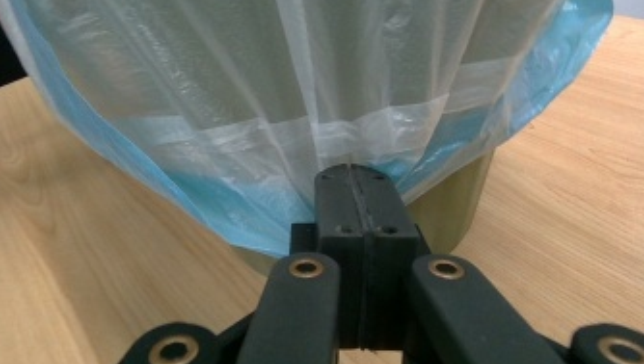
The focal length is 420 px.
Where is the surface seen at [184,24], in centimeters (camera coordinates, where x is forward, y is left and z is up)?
(9.0, 3.0, 3.4)

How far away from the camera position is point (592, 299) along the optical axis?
0.196 m

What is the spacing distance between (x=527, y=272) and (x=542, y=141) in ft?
0.366

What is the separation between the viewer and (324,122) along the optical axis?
11.0 cm

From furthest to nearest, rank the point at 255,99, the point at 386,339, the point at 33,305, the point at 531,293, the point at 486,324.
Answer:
the point at 33,305, the point at 531,293, the point at 255,99, the point at 386,339, the point at 486,324

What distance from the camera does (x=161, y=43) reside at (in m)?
0.092

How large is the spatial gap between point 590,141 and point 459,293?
26.6 centimetres

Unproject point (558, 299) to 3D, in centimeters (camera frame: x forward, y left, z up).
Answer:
(19.8, -11.0, -5.5)

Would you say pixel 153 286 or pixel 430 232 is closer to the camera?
pixel 430 232

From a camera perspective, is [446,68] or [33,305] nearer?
[446,68]

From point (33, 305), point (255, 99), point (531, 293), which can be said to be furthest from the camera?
point (33, 305)

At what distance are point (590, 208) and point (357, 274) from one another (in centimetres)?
21.1

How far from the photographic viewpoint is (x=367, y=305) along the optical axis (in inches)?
3.16

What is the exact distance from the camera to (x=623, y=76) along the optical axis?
0.329 meters

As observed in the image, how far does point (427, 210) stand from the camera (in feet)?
0.625

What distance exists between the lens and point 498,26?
98 millimetres

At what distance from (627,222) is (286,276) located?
23.0 centimetres

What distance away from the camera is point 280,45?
93 millimetres

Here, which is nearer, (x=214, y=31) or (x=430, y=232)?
(x=214, y=31)

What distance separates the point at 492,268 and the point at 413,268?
0.162 metres

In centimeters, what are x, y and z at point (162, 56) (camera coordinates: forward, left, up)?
(9.4, 3.6, 2.8)

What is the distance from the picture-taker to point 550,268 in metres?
0.210

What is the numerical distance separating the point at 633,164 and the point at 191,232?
0.273 meters
